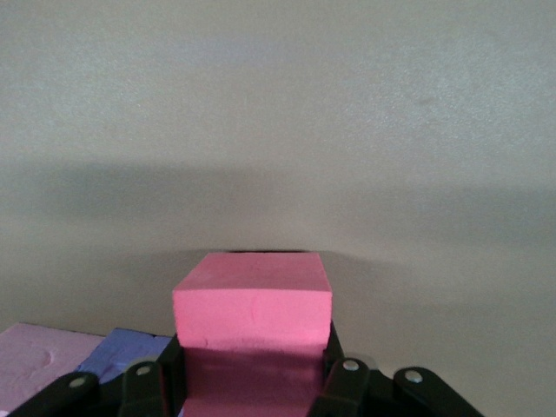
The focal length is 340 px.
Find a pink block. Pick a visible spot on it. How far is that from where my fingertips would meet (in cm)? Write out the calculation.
Where the fingertips would meet: at (257, 332), depth: about 16.4 cm
Pink block: at (254, 312), depth: about 12.2 cm
Forward = object depth - fingertip depth = 12.2 - 16.4 = -4.2 cm
Right of the fingertips: about 0.1 cm
Down from the fingertips: about -2.3 cm
Straight-line distance = sqrt(forward^2 + right^2 + down^2) = sqrt((-4.2)^2 + 0.1^2 + (-2.3)^2) = 4.8 cm
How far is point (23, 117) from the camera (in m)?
0.19
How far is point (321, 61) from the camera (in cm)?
17.3
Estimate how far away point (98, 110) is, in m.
0.18
